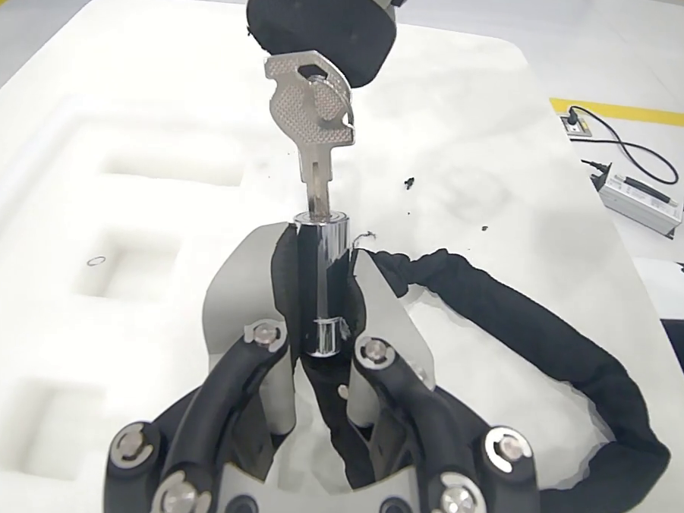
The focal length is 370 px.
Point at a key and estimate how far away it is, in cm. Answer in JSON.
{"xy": [305, 117], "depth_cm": 10.3}
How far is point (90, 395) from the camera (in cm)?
17.3
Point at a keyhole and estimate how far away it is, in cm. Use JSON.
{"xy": [318, 219], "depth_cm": 11.5}
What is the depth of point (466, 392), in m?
0.22
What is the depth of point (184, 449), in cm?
6.5
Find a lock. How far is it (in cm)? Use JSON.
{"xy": [323, 306], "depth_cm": 11.9}
